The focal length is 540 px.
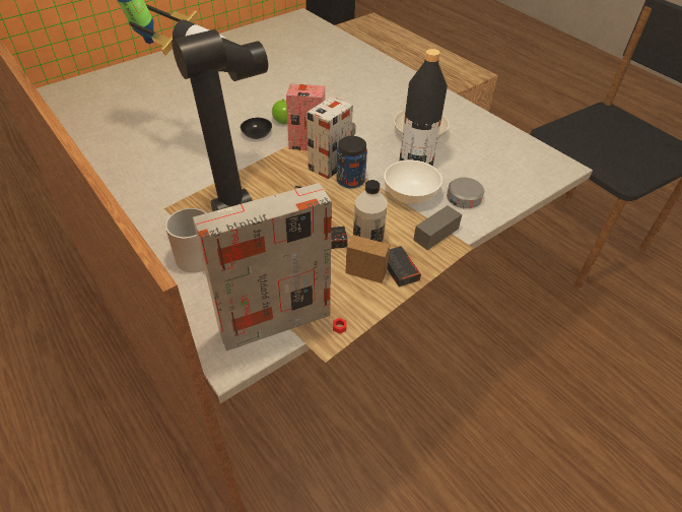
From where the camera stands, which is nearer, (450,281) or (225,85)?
(225,85)

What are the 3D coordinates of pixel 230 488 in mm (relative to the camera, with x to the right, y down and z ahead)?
(-244, 514, 1184)

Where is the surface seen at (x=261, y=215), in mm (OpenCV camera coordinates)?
(-124, -62, 831)

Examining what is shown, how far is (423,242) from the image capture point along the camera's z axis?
1203 millimetres

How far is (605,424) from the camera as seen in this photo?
1.692m

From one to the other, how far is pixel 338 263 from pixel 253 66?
1.471 ft

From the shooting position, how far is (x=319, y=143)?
1.318 m

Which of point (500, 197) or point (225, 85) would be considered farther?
point (225, 85)

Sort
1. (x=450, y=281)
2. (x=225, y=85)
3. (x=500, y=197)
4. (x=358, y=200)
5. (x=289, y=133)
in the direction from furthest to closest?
(x=450, y=281)
(x=225, y=85)
(x=289, y=133)
(x=500, y=197)
(x=358, y=200)

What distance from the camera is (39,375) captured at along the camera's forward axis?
1.745 metres

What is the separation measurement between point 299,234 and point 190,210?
1.196 ft

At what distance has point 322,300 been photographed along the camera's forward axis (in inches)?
40.44

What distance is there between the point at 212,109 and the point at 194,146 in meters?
0.555

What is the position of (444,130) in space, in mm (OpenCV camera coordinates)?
(282, -344, 1494)

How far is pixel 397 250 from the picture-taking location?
117.5 cm

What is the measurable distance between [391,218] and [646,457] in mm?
1087

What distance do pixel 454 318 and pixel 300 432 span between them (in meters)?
0.692

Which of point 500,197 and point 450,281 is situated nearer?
point 500,197

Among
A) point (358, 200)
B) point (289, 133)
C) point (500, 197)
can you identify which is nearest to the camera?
point (358, 200)

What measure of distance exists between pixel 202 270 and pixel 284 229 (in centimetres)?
36.6

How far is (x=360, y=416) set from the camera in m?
1.683

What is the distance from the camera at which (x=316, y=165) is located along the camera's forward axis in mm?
1372

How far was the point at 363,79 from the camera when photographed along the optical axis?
68.28 inches
